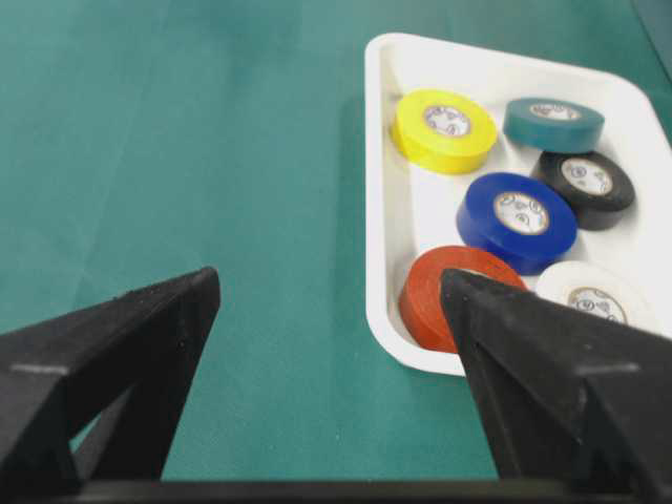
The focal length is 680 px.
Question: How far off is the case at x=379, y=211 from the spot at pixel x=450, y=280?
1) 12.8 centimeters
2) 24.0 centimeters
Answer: 2)

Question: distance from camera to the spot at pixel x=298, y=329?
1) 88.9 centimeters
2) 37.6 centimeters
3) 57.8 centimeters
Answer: 2)

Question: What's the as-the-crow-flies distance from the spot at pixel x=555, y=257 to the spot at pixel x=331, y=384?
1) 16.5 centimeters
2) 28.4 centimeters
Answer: 1)

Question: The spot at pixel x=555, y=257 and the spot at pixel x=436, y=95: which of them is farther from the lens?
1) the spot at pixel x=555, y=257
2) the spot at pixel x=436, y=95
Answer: 2)

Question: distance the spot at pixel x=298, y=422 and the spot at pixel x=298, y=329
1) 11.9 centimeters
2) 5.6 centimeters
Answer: 2)

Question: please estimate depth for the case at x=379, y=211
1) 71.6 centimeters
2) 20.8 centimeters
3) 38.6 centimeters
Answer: 3)

